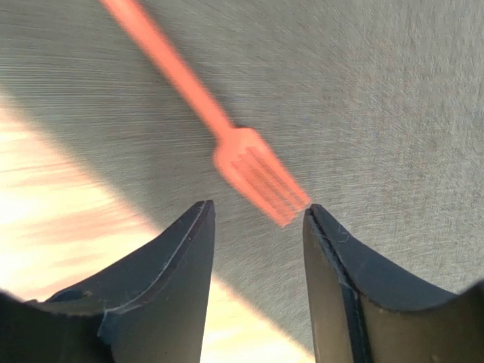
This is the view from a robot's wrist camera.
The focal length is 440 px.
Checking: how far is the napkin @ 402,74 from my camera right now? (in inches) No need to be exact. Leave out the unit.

9

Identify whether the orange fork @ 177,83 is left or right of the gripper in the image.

left

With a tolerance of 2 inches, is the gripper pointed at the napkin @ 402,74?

Nope

